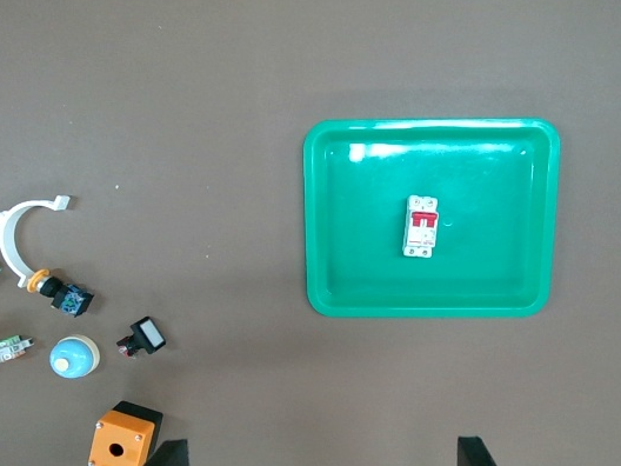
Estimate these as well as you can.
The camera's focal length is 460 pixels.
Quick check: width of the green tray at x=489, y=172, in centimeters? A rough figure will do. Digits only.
33

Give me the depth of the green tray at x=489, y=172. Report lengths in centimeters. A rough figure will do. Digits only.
62

